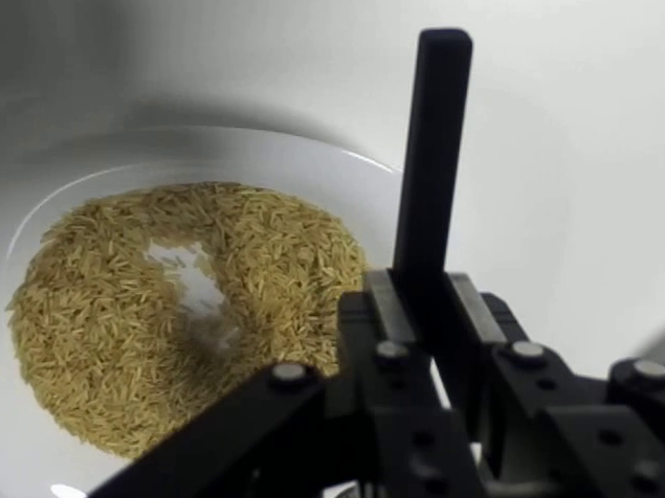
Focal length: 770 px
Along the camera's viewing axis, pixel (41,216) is 0.292 m out.
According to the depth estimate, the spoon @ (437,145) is 0.159 m from the camera.
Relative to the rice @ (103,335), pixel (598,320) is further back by 0.058 m.
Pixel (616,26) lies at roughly 0.306 m from the camera.
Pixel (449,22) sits 0.294 m from the camera.
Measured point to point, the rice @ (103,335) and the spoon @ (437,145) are 0.212 m apart.
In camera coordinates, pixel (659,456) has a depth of 0.099 m.
